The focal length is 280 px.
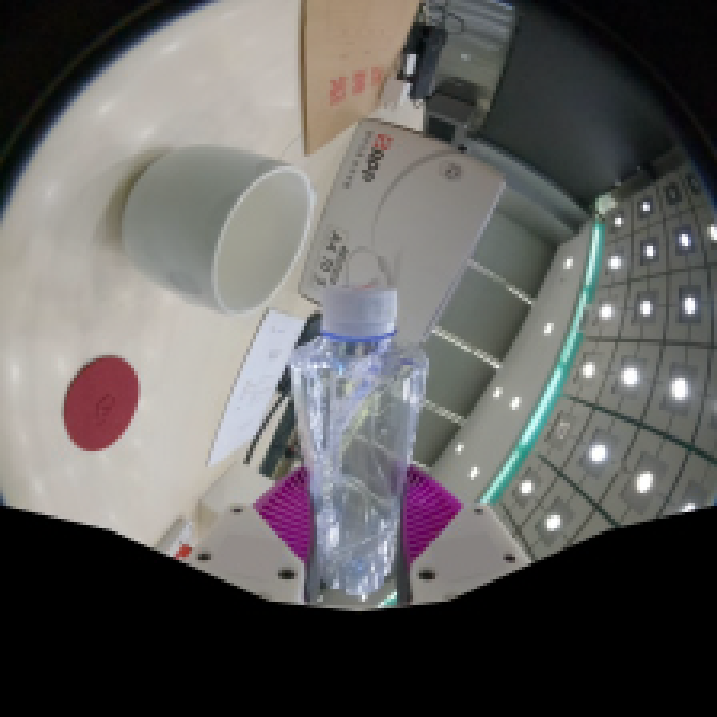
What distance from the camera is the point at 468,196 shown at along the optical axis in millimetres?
304

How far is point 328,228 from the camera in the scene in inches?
15.26

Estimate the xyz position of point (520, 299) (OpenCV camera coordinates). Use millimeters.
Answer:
(3060, -1105, 4647)

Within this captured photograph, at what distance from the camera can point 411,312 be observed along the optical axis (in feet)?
1.34

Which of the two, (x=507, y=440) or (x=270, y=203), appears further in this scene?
(x=507, y=440)

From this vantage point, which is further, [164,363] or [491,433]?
[491,433]

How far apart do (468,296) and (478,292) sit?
200 mm

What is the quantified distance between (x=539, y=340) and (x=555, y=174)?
8.807ft

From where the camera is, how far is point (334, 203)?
36.6cm

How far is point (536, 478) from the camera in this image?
2.35 m

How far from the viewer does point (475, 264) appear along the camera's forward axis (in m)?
4.66

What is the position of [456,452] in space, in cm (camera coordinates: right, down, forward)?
(181.3, 181.3, 486.1)

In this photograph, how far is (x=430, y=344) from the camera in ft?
17.03

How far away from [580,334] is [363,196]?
11.871 ft

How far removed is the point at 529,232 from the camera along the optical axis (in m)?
4.25

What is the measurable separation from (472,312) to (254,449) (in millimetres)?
4991
